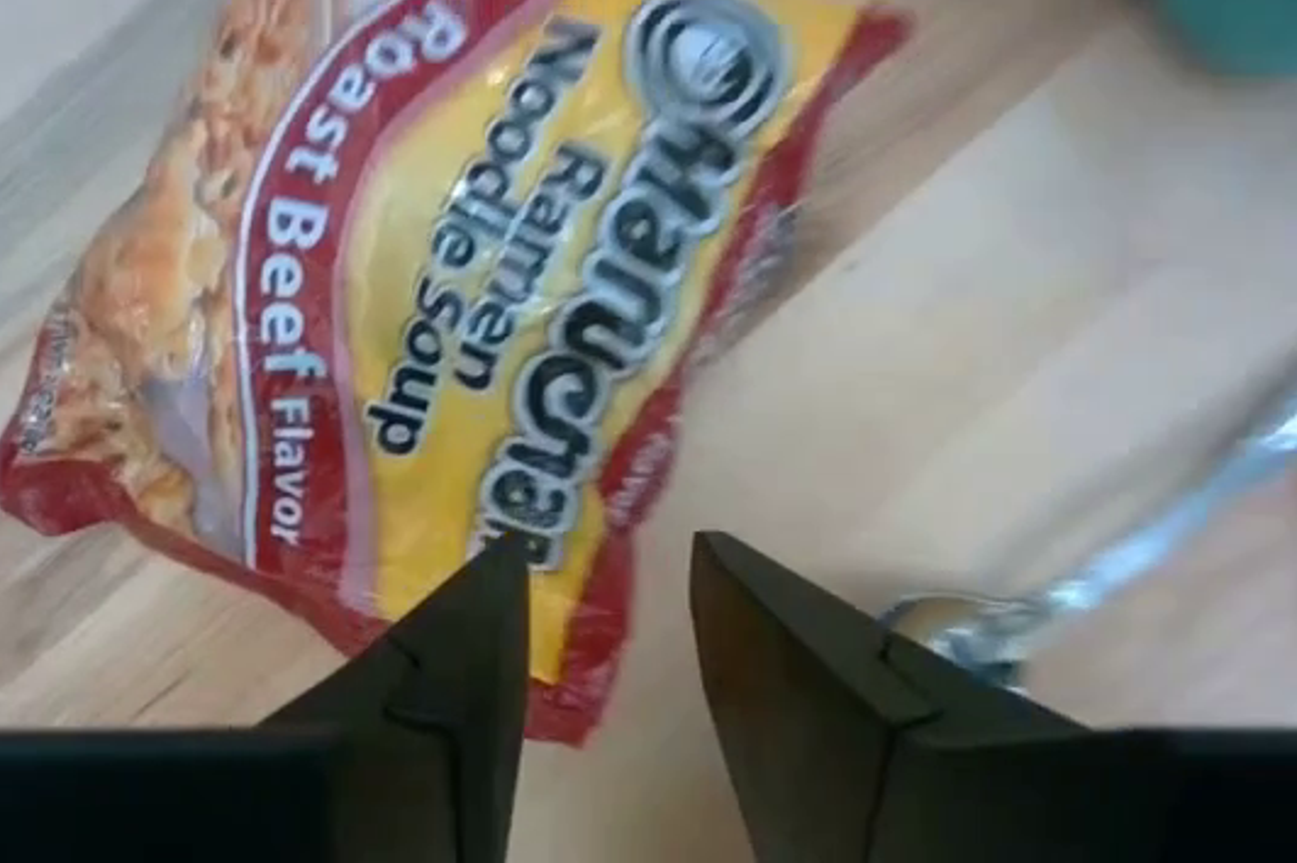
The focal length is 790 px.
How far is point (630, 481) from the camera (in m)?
0.118
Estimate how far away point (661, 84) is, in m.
0.110
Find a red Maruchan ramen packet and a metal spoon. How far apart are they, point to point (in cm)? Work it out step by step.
Red Maruchan ramen packet: pixel (422, 269), depth ≈ 11.1 cm
Metal spoon: pixel (986, 632), depth ≈ 15.8 cm
Difference in the image plane ≈ 12.3 cm
Depth difference = 15.8 - 11.1 = 4.7 cm
Straight-line distance = sqrt(difference in the image plane^2 + depth difference^2) = sqrt(12.3^2 + 4.7^2) = 13.2 cm
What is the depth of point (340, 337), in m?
0.115
